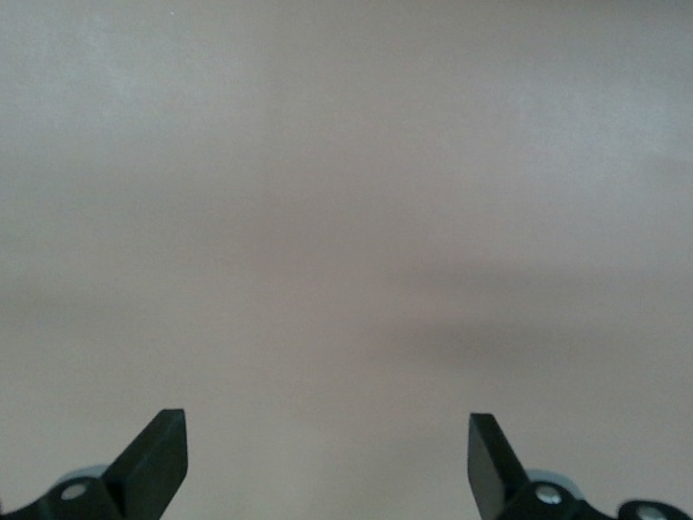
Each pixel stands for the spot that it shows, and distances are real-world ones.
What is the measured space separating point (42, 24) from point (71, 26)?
2.9 centimetres

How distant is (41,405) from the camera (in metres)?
0.613

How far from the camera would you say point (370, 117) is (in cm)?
55.4

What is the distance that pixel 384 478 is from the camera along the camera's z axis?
2.183 feet

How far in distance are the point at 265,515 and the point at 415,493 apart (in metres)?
0.209

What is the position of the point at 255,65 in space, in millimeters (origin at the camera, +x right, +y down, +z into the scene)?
(-102, -219, 534)

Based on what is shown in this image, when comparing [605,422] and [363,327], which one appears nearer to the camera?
[363,327]

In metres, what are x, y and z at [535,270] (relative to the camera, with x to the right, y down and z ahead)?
(0.243, 0.013, 0.608)

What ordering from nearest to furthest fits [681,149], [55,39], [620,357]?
[55,39]
[681,149]
[620,357]

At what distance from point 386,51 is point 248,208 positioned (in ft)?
0.796

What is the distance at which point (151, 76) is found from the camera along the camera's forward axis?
53.1 cm

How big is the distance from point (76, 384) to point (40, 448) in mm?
102

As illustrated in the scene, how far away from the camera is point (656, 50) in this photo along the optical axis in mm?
552

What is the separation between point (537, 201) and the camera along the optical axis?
1.929 ft

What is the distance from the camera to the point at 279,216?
575 millimetres

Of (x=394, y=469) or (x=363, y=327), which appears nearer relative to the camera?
(x=363, y=327)

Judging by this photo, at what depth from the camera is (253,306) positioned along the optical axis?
599 millimetres

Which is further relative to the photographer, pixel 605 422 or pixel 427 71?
pixel 605 422

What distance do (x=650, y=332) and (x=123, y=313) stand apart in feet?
2.260

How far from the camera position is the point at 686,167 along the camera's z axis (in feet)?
1.927

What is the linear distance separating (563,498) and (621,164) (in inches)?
23.25

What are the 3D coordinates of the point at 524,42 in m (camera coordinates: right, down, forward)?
(0.207, -0.254, 0.543)

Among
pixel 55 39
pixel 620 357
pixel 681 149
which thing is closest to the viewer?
pixel 55 39
